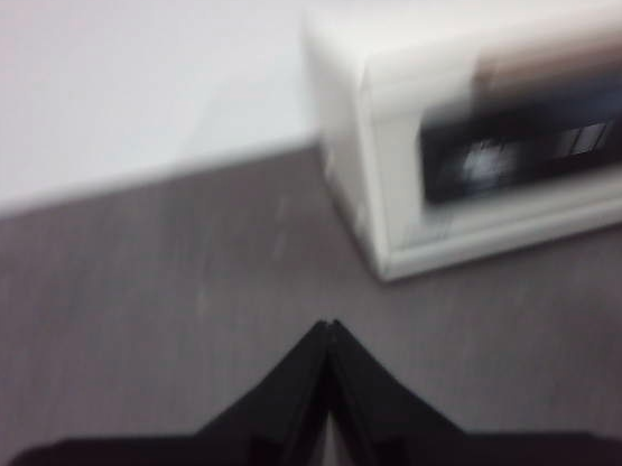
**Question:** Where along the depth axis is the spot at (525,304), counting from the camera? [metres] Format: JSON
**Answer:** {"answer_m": 0.412}

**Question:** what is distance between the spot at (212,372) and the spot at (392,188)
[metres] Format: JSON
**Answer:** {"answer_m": 0.204}

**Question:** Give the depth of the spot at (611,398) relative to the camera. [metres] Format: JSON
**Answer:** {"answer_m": 0.325}

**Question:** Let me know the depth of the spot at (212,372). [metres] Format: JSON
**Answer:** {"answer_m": 0.410}

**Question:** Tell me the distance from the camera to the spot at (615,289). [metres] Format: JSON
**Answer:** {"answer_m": 0.409}

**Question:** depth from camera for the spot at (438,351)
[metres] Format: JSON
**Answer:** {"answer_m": 0.385}

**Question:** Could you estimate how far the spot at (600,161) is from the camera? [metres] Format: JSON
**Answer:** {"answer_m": 0.403}

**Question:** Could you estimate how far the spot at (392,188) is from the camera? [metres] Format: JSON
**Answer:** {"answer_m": 0.376}

